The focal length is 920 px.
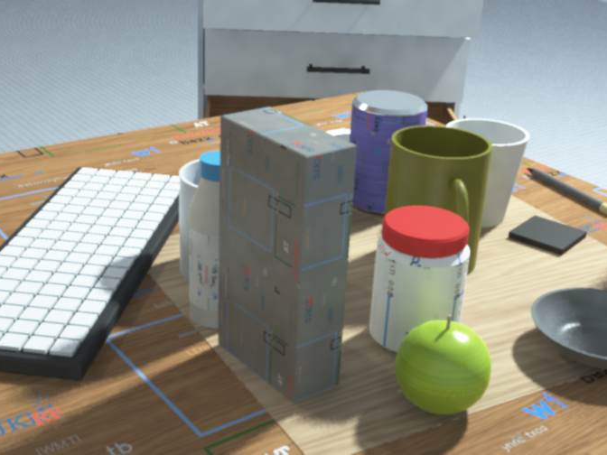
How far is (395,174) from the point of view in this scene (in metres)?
0.785

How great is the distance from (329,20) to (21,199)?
102.4 cm

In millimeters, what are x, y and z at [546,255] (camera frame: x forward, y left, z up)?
(855, -226, -26)

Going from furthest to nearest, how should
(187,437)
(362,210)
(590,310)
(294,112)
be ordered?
(294,112) → (362,210) → (590,310) → (187,437)

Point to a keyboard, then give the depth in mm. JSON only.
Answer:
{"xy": [56, 279], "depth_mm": 734}

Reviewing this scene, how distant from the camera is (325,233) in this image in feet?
1.917

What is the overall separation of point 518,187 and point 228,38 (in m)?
1.007

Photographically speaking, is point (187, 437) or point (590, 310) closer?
point (187, 437)

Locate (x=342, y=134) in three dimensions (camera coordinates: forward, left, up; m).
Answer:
(1.074, -0.046, 0.108)

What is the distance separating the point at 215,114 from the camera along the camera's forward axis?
81.85 inches

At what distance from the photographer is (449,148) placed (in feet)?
2.732

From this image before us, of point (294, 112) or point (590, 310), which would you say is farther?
point (294, 112)

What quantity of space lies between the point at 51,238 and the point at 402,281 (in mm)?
324

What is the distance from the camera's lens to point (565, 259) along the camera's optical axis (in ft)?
2.788

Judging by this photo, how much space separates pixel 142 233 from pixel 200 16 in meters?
1.209

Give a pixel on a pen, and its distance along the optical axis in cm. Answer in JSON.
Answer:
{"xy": [572, 191], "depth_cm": 98.8}

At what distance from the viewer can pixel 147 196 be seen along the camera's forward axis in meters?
0.896

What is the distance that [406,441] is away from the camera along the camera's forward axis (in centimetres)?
59.4

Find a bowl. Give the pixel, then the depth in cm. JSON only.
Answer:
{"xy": [604, 328], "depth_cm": 73.0}

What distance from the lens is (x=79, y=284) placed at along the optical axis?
0.728 meters
